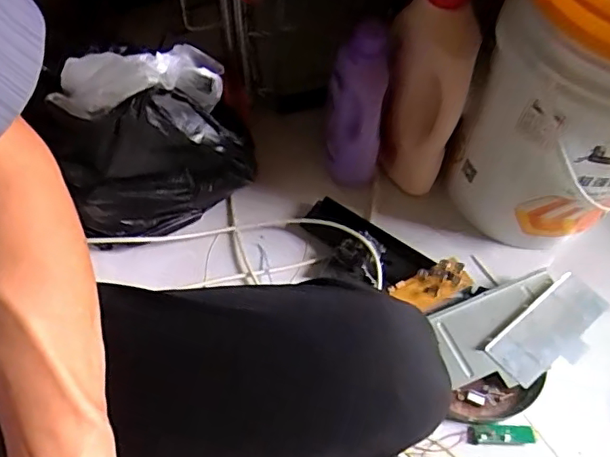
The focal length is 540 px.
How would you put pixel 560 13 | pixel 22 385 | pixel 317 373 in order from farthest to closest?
pixel 560 13, pixel 317 373, pixel 22 385

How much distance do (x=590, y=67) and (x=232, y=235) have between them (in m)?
0.532

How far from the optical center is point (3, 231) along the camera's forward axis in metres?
0.307

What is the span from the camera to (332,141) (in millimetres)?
932

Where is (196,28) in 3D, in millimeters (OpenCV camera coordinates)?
(-181, -332, 895)

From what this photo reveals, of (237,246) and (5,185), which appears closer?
(5,185)

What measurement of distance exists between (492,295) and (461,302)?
0.158 feet

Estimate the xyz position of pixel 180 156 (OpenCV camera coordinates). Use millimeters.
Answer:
(-177, -102, 762)

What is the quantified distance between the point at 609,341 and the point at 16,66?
2.703 feet

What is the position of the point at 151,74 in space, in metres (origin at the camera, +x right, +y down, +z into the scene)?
(-0.178, -0.178, 0.621)

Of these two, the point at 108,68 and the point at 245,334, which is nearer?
the point at 245,334

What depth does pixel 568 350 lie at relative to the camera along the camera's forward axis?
2.558 ft

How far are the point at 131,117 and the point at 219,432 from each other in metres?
0.470

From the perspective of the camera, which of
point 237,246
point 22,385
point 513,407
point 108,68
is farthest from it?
point 237,246

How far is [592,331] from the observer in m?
0.797

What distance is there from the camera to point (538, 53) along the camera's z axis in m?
0.650

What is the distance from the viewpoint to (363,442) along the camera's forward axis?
1.147 ft

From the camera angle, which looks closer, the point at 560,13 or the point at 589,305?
the point at 560,13

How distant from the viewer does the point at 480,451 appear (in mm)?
724

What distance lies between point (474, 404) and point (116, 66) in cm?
64.5

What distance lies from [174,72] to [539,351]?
0.617m

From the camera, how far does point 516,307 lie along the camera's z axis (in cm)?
81.0

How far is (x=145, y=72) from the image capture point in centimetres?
62.0
